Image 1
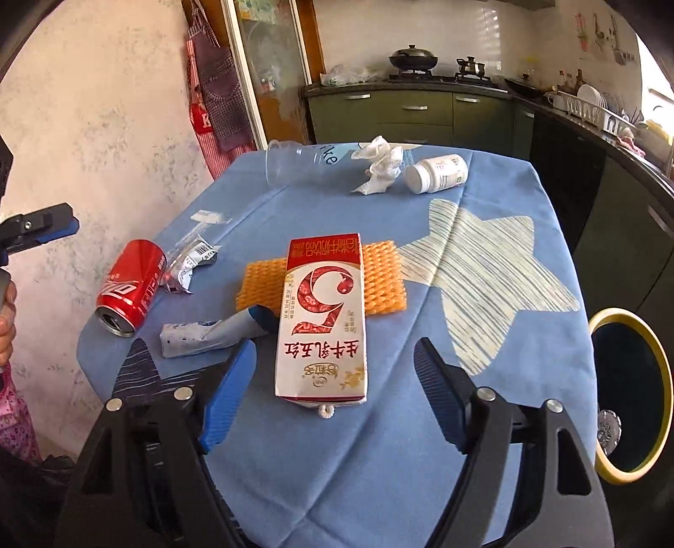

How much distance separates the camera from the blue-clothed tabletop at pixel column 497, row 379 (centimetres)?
14.5 centimeters.

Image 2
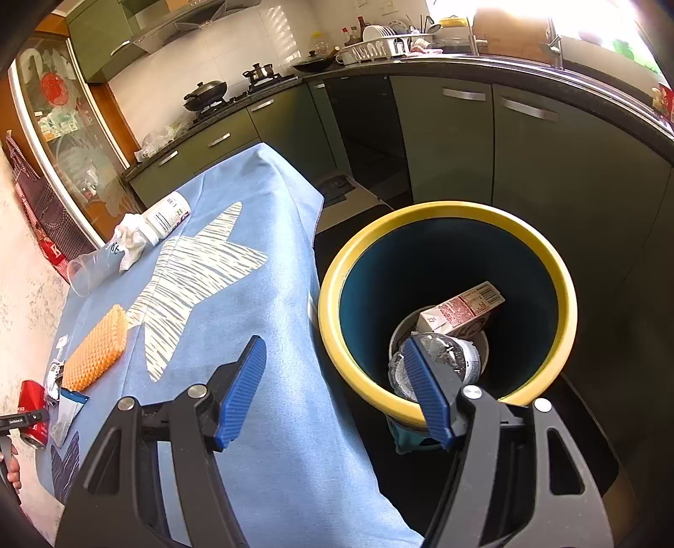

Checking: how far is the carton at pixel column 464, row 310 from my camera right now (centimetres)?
It's about 25.9 centimeters away.

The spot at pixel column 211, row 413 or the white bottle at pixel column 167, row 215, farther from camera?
The white bottle at pixel column 167, row 215 sits farther back.

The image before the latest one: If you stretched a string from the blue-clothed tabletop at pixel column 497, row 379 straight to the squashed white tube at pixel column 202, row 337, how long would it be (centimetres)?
Around 22.5 centimeters.

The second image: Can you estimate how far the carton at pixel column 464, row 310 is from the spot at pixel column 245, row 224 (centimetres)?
Estimated: 25.8 centimeters.

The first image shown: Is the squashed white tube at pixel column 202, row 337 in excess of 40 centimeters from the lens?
Nope.

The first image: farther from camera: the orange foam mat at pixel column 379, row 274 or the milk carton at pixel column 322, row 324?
The orange foam mat is more distant.

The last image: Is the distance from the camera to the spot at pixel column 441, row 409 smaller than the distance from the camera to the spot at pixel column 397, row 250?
Yep.

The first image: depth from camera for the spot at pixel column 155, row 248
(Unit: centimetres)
Roughly 26.6 centimeters from the viewpoint.

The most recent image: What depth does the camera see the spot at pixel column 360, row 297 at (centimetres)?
Its depth is about 28.0 centimeters.

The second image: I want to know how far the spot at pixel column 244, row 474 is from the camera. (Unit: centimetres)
Approximately 10.4 centimeters.

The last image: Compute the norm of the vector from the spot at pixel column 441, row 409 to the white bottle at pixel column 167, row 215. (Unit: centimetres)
I get 39.6 centimeters.

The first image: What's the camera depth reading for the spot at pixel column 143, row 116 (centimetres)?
65.5 centimeters from the camera.

